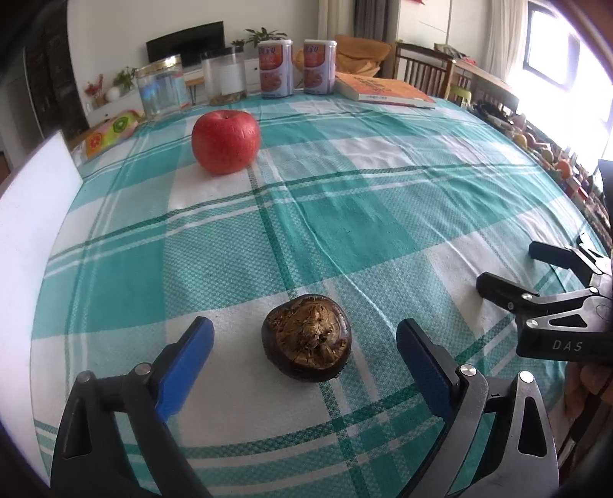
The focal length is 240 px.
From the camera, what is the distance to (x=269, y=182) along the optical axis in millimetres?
198

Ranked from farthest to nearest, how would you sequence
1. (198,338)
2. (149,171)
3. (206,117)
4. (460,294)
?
(149,171) > (206,117) > (460,294) > (198,338)

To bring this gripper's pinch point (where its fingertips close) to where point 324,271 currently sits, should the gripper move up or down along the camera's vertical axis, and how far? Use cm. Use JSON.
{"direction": "up", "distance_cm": 2.4}

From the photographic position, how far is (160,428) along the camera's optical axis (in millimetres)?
40

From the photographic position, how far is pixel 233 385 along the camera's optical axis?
10.1cm

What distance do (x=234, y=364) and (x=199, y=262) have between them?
0.237ft

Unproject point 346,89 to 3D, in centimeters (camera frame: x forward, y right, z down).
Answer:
(37.8, 8.5, -32.1)

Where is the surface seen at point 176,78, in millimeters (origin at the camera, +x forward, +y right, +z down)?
(284, -223, -308)

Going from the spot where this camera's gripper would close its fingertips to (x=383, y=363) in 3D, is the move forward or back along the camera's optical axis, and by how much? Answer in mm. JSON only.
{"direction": "back", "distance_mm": 22}

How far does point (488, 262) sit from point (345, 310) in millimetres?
130

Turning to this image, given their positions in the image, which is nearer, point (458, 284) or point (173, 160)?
point (458, 284)

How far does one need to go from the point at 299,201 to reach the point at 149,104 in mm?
384

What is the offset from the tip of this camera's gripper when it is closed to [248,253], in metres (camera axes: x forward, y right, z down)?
(0.022, -0.035, -0.035)

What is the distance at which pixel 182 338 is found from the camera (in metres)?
0.086

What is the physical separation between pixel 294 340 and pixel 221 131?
0.174 m

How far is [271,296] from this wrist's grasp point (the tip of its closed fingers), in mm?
21

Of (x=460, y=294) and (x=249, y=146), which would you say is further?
(x=249, y=146)

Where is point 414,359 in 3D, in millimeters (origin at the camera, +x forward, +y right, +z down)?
(85, 47, 44)

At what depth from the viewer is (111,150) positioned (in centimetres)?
28.5

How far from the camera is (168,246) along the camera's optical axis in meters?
0.155

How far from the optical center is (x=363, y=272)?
144 mm

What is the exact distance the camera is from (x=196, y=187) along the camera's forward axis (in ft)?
0.650

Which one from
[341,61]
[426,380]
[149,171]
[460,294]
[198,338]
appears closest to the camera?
[426,380]

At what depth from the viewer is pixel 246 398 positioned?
97mm

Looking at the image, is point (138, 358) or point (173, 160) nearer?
point (138, 358)

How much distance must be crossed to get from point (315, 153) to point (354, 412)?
0.227 meters
